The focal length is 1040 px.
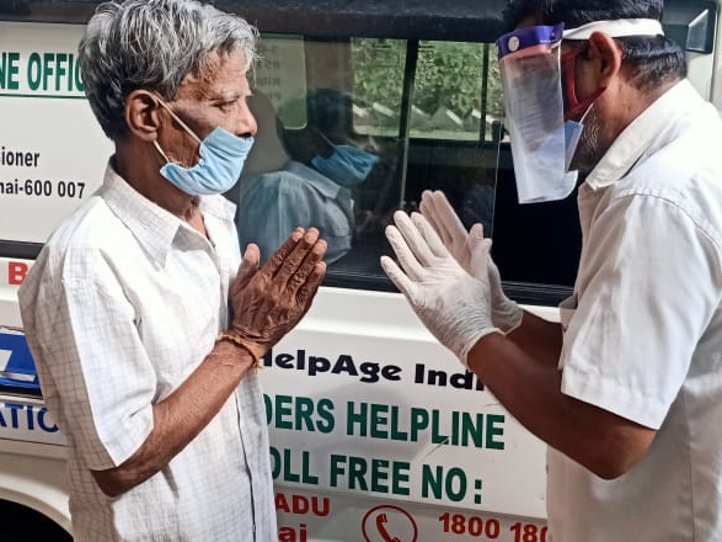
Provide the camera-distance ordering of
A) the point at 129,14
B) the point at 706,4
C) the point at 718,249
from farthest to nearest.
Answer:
the point at 706,4, the point at 129,14, the point at 718,249

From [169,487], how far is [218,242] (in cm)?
46

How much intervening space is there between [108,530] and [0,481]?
82 centimetres

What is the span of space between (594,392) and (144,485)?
813 mm

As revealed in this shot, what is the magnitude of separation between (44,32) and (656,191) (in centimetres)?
154

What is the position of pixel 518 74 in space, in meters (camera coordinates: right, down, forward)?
(0.26, -0.32, 1.69)

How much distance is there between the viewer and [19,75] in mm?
2409

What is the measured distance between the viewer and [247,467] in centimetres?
195

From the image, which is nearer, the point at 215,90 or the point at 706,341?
the point at 706,341

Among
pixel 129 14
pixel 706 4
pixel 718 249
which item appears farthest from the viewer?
pixel 706 4

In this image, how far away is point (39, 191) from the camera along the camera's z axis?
240cm

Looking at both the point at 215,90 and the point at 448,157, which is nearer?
the point at 215,90

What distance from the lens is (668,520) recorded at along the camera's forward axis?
1.56 metres

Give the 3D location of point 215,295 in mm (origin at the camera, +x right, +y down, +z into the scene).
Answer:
(-264, 44, 1889)

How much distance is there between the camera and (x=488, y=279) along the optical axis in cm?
192

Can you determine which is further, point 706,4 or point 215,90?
point 706,4

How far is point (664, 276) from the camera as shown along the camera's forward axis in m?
1.41

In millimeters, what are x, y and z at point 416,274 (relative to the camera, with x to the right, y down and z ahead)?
(98, 6, 1834)

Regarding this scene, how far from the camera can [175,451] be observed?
1726 millimetres

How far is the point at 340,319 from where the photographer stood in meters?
2.30

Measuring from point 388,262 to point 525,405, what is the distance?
0.41 metres

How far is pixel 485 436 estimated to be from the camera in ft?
7.31

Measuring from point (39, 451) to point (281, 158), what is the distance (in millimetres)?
894
